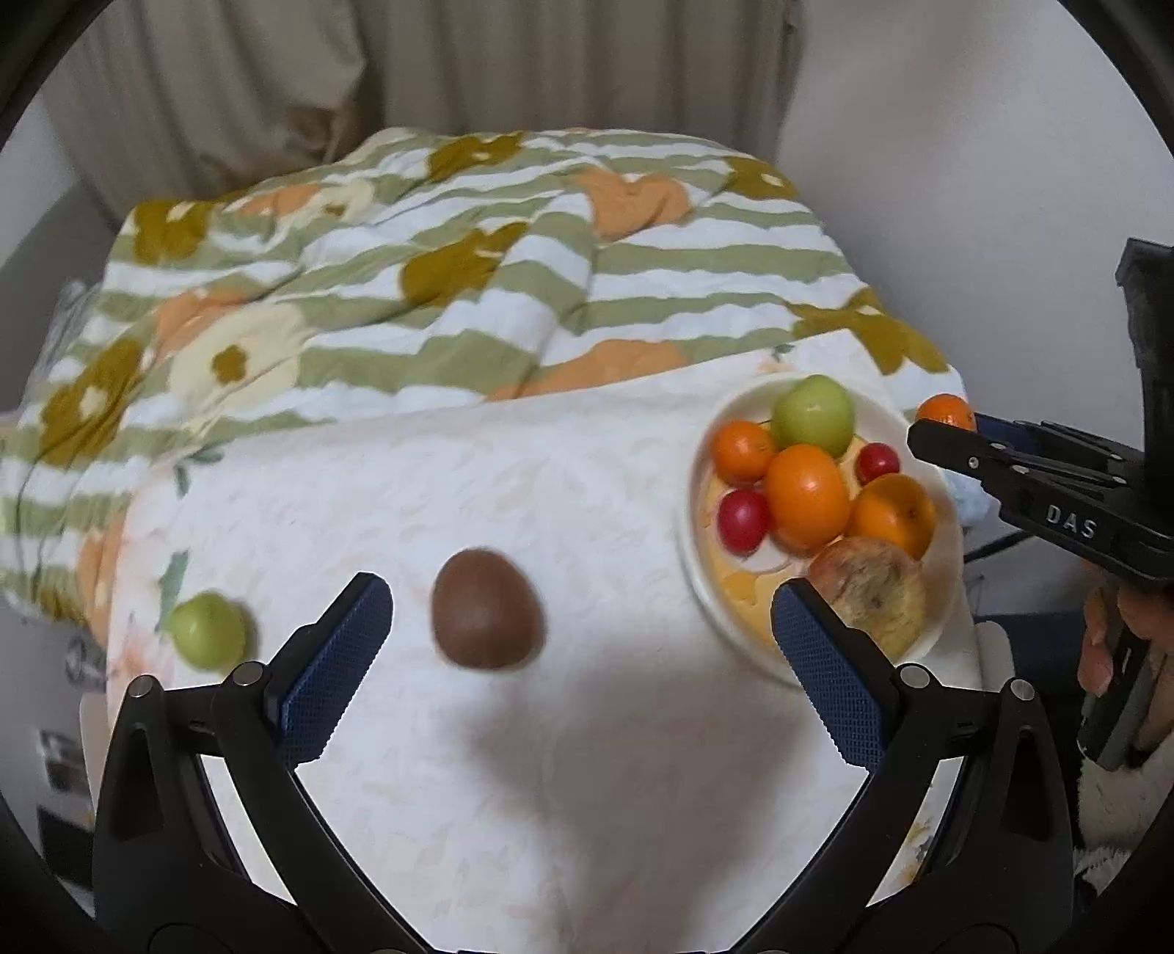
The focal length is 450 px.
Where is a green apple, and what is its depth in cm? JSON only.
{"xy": [817, 412], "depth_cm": 24.0}
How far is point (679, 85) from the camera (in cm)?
96.2
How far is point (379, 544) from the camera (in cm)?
24.7
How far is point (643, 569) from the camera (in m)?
0.245
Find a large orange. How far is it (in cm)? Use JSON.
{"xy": [805, 488], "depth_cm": 21.0}
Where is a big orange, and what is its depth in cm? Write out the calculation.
Position in the image: (743, 448)
Edge pixels: (743, 420), (743, 483)
Span in the image = 483 - 420 = 63 px
True span ~ 3.6 cm
Depth = focal length * true span / span in the image = 450 * 3.6 / 63 = 25.7 cm
